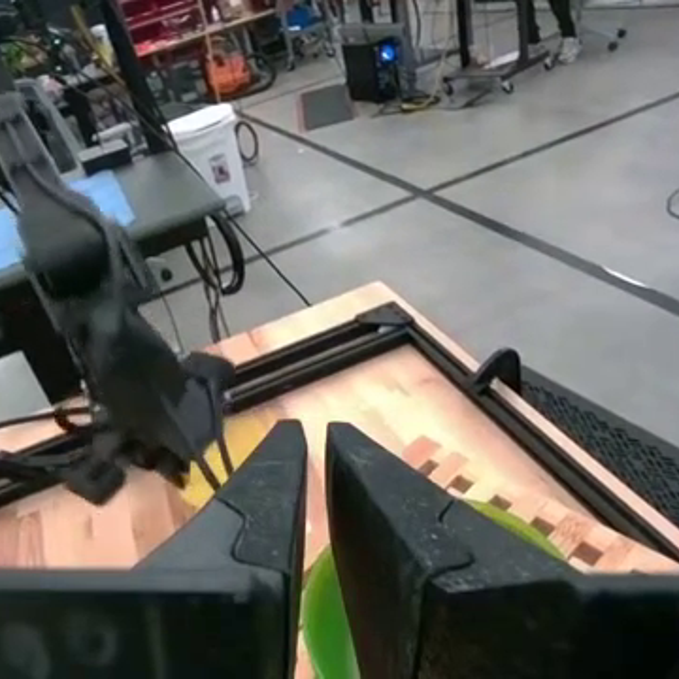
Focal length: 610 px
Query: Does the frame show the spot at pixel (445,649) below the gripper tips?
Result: Yes.
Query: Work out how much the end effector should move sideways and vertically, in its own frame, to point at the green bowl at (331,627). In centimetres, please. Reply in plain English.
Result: Go 2 centimetres right and 16 centimetres down.
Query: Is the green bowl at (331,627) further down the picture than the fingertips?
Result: Yes.
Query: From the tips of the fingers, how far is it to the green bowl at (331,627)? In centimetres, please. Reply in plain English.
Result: Around 19 centimetres to the green bowl at (331,627).
